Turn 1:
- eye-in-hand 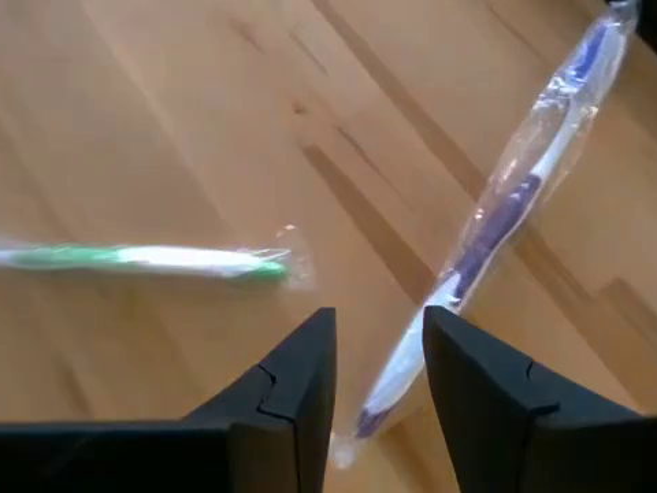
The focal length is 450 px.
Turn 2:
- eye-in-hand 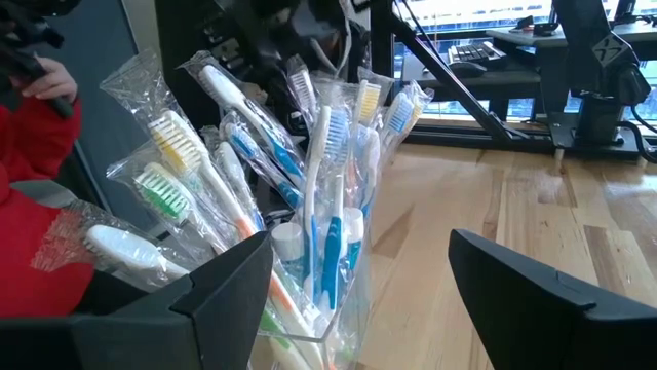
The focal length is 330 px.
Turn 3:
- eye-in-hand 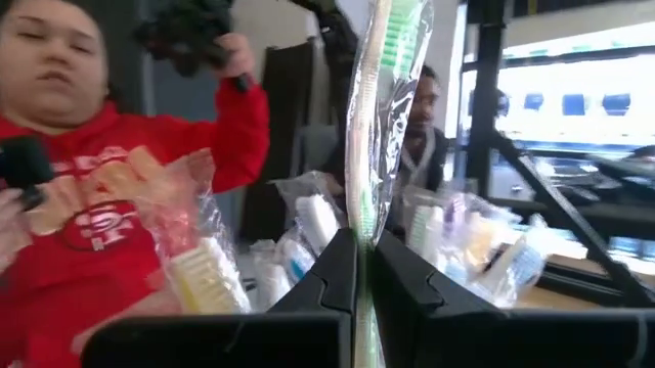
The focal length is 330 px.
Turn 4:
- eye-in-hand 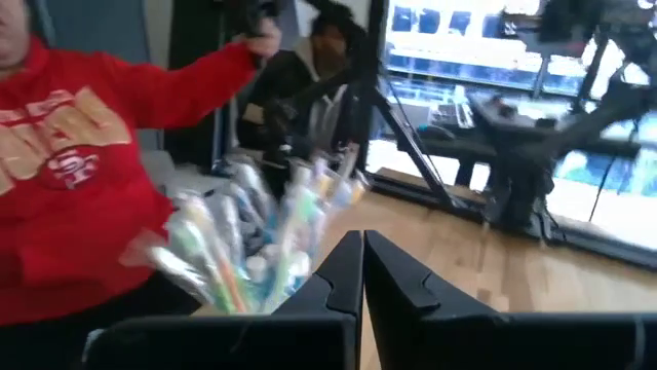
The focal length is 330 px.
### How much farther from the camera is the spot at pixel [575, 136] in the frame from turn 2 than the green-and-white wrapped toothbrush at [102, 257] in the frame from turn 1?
0.361 meters

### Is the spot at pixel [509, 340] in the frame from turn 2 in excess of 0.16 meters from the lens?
No

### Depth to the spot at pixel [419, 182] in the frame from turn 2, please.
About 0.512 meters

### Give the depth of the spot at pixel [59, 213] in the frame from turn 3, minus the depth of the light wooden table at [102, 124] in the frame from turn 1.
0.238 meters

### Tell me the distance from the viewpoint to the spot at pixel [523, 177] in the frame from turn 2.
About 0.496 meters

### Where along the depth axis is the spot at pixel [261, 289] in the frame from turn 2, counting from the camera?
About 0.092 meters

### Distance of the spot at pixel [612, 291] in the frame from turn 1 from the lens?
About 0.161 meters

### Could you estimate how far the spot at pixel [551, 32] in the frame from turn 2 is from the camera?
About 0.859 meters

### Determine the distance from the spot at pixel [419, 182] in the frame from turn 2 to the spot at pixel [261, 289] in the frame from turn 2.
About 0.447 meters

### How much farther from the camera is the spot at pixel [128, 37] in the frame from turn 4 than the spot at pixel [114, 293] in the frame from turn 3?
1.326 meters

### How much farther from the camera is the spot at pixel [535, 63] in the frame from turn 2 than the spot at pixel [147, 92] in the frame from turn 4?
0.303 meters

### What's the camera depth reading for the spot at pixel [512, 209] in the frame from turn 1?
About 0.172 meters

